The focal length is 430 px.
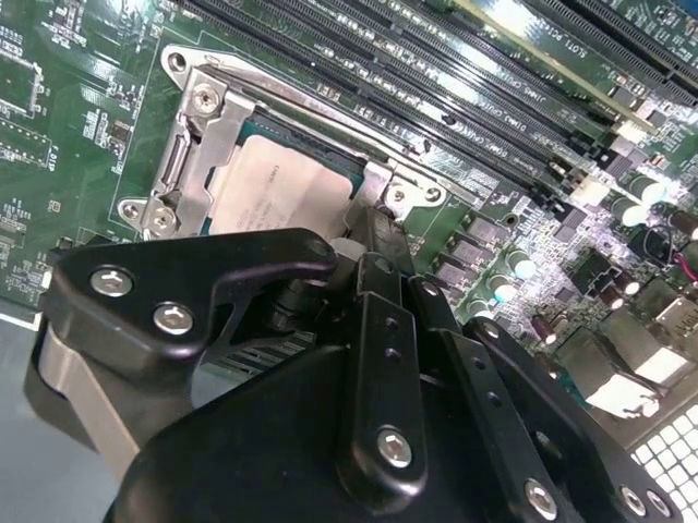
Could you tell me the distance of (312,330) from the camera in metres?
0.114

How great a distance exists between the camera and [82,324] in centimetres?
6.5

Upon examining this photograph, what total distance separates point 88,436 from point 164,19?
11.7 centimetres

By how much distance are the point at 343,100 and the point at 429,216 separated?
0.173 feet

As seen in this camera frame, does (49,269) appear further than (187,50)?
Yes

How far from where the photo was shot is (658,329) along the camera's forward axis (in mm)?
166

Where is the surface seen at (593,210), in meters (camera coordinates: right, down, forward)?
(0.093, -0.018, 0.161)

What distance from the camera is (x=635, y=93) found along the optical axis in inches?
5.48

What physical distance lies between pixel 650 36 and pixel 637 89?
0.056 feet

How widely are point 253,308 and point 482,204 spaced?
0.095 metres

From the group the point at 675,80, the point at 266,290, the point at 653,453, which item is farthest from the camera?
the point at 653,453

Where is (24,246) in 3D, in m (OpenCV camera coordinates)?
(-0.125, -0.005, 0.166)

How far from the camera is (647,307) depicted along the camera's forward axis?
0.172m

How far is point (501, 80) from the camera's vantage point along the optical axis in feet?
0.448

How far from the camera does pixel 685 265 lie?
0.149 m

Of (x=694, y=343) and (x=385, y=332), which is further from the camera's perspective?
(x=694, y=343)

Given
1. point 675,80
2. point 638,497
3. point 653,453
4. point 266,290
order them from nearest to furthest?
point 638,497 → point 266,290 → point 675,80 → point 653,453

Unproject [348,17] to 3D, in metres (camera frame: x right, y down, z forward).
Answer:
(0.000, -0.071, 0.127)

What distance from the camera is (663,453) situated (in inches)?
6.37

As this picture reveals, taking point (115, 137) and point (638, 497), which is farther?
point (115, 137)

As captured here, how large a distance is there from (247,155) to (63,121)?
0.063 m

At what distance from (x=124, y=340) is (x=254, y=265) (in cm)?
3.4

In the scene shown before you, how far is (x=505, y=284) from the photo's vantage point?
0.168 meters
